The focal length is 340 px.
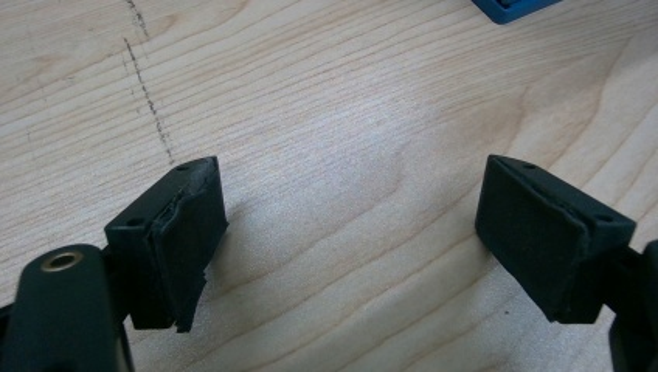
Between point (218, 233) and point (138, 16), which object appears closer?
point (218, 233)

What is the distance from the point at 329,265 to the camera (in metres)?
0.10

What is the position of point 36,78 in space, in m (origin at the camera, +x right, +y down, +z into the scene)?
(-0.113, -0.042, 0.129)

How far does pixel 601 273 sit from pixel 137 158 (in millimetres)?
132

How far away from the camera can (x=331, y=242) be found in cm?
10.5

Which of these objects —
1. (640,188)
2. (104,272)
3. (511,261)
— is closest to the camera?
(104,272)

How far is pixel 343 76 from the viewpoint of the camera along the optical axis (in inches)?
5.18

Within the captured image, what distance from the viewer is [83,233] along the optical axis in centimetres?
10.5

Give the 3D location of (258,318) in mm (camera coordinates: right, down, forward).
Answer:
(-20, 38, 96)

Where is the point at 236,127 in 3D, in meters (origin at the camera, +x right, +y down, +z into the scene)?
(-0.033, -0.021, 0.121)

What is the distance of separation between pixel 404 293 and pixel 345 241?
0.076ft

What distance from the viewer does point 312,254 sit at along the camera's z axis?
10.3 cm

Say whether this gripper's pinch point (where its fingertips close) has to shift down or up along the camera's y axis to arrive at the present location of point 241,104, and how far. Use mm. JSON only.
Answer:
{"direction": "up", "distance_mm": 26}

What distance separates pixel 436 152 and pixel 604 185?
5.7 cm

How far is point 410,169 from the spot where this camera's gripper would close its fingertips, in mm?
24

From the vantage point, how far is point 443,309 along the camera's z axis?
3.82 inches

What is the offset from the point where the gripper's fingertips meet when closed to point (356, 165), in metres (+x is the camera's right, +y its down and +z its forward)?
(0.005, -0.003, 0.008)

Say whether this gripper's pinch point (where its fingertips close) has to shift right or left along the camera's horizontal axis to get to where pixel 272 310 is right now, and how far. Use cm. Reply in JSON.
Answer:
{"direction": "left", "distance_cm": 2.1}

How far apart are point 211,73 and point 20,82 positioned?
7.2cm

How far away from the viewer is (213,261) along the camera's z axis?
0.335 feet

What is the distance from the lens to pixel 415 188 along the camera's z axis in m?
0.11

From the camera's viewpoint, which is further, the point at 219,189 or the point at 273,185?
the point at 273,185

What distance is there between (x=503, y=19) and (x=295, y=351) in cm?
15.0

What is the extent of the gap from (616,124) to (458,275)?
8.6 cm

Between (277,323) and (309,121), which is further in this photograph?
(309,121)

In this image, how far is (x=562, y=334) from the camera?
9.4 centimetres

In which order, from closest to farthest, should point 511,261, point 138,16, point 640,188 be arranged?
point 511,261 → point 640,188 → point 138,16
